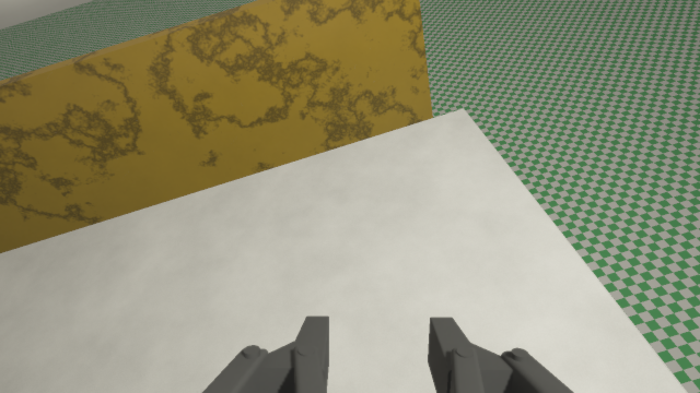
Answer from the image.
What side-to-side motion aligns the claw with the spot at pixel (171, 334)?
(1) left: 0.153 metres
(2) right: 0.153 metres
(1) left: 0.153 metres
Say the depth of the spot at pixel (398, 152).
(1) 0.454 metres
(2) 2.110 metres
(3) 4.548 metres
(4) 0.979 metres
(1) 0.454 metres
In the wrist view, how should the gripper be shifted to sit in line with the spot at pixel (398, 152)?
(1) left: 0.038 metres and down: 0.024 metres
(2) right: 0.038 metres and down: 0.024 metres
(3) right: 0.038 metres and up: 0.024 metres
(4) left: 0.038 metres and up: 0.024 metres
(3) right: 0.038 metres and up: 0.024 metres
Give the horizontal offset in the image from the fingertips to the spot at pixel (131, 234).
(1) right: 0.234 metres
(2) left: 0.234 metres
(2) left: 0.234 metres
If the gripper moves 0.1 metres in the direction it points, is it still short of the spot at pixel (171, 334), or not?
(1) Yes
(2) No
(1) Yes
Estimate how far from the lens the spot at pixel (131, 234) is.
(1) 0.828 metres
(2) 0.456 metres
(2) 0.456 metres
